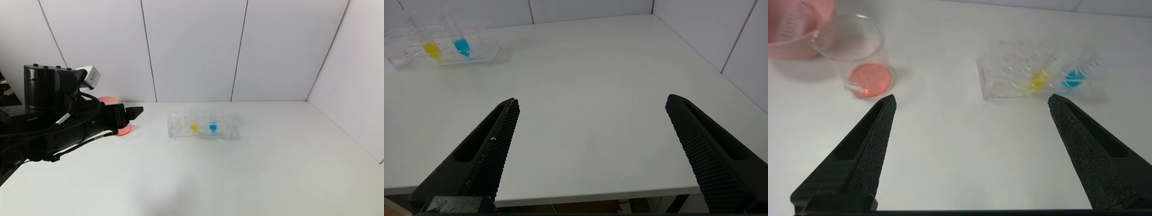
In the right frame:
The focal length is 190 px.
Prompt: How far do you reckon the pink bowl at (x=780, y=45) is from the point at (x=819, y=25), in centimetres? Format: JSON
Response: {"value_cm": 12.7}

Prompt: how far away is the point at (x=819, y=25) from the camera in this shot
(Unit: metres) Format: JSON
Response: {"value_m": 0.351}

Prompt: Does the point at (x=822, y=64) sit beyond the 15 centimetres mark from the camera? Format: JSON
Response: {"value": true}

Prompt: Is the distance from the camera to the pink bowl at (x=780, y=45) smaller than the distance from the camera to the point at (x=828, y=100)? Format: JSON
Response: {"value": true}

